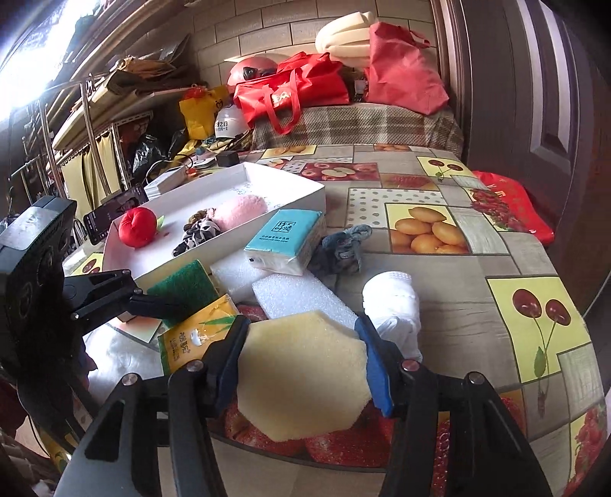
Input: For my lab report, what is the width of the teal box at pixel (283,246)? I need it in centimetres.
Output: ~5.2 centimetres.
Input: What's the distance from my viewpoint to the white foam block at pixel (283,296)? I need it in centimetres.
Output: ~18.6 centimetres.
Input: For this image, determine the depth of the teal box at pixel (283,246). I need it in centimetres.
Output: ~19.2 centimetres.
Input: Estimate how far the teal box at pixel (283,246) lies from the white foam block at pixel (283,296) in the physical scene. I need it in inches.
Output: ~1.6 inches.
